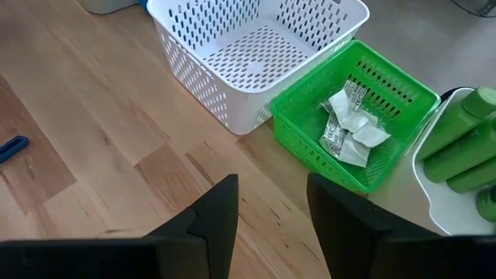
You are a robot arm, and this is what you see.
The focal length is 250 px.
Is the green basket at <400, 101> found on the right side of the jaws from the camera's view? Yes or no?
Yes
Which way is the white perforated basket at <243, 45> from the fingertips, left or right, and how far?
That's 0.023 m left.
How far ahead of the fingertips, in the direction they point, is the white perforated basket at <243, 45>?
Looks like 0.263 m.
